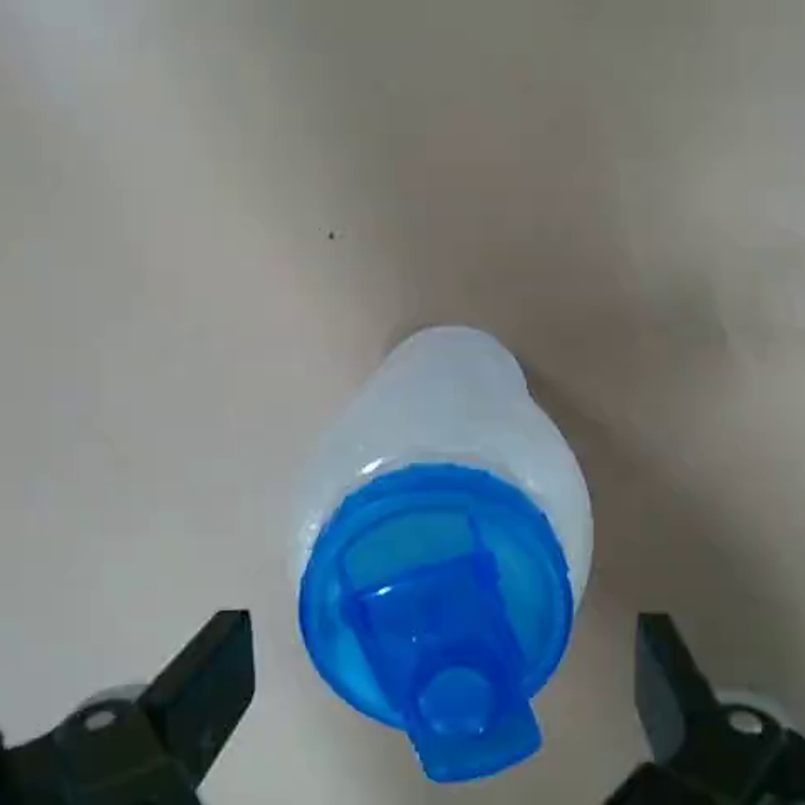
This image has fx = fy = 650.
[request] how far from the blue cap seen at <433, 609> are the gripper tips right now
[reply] 23 mm
